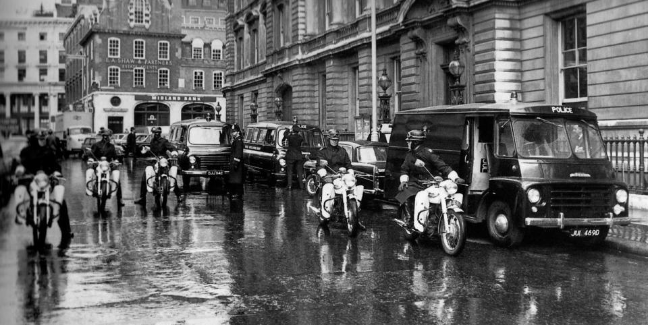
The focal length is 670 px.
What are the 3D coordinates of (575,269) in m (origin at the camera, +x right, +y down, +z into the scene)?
(3.22, 1.37, 8.57)

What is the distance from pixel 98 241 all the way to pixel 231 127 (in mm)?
11696

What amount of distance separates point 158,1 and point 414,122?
6327 centimetres

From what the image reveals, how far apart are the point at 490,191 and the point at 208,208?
285 inches

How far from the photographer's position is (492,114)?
1099cm

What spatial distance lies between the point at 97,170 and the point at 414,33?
51.7ft

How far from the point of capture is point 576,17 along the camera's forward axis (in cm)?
2072

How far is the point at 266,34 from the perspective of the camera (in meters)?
45.3

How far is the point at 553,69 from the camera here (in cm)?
2136

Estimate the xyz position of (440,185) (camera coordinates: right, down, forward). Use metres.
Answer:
(1.69, 0.33, 9.73)

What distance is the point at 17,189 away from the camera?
1.51m

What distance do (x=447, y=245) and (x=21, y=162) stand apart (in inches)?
329

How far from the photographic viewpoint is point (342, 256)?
30.5ft

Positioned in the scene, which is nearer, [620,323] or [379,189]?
[620,323]

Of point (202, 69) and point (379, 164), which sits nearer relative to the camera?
point (379, 164)

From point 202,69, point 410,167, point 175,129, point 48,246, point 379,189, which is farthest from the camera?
point 202,69

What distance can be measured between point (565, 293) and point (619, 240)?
12.5 ft

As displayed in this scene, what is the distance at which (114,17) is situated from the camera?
225 ft

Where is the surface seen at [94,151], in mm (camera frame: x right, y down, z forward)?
(-4786, -233, 13977)

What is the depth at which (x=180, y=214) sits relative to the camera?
1415cm

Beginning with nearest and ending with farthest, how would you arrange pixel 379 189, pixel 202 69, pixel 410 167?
1. pixel 410 167
2. pixel 379 189
3. pixel 202 69

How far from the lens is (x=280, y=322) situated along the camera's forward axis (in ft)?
18.8
